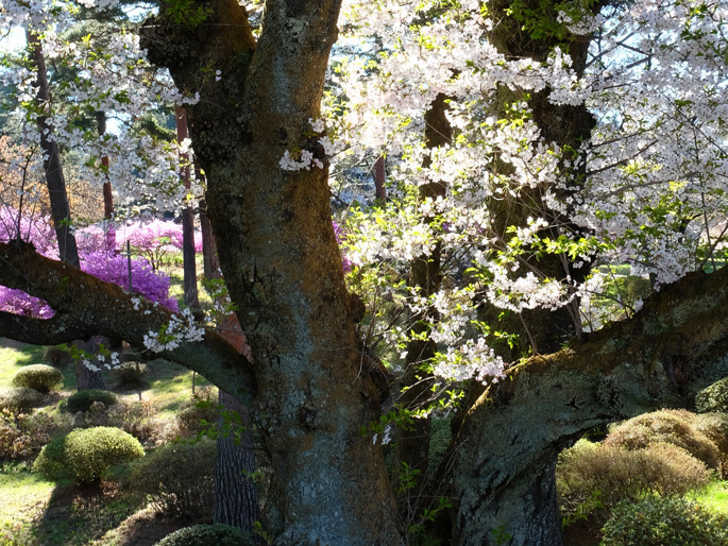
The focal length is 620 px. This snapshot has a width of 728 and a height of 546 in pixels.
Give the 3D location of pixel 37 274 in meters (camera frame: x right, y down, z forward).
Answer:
(-2.28, 0.01, 4.34)

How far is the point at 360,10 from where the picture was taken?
6.29 metres

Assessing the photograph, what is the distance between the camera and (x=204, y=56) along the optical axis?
4497mm

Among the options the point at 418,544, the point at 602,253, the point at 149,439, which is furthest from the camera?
the point at 149,439

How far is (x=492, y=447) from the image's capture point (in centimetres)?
505

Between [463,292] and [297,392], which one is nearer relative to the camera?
[297,392]

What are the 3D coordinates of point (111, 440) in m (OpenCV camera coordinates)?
(-4.86, 3.22, 11.92)

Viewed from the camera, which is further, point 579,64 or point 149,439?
point 149,439

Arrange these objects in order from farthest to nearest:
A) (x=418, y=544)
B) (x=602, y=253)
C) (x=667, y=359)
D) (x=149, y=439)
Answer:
1. (x=149, y=439)
2. (x=418, y=544)
3. (x=602, y=253)
4. (x=667, y=359)

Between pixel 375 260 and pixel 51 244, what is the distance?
56.9ft

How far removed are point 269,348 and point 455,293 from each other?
1.77 meters

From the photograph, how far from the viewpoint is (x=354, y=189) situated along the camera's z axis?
18.9m

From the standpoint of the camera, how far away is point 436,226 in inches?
205

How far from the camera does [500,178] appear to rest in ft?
16.4

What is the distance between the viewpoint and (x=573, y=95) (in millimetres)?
4271

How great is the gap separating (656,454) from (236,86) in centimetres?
773

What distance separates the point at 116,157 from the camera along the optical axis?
17.0 ft

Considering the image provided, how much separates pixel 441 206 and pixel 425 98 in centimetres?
94

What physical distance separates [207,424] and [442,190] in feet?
15.0

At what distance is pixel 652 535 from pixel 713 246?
3.93m

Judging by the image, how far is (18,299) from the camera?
1989cm

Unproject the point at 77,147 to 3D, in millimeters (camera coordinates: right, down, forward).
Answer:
(-2535, -1113, 5484)

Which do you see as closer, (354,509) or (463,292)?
(354,509)
